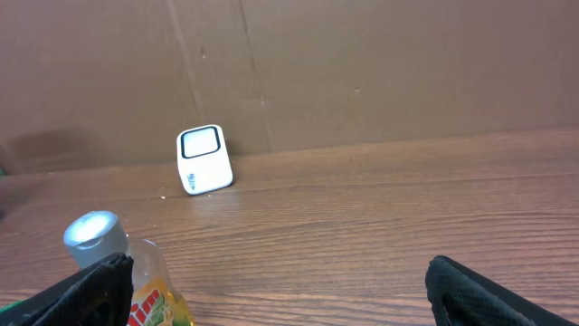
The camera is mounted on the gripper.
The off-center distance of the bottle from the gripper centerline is 4.6 inches left.
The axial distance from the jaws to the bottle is 2.8 inches.
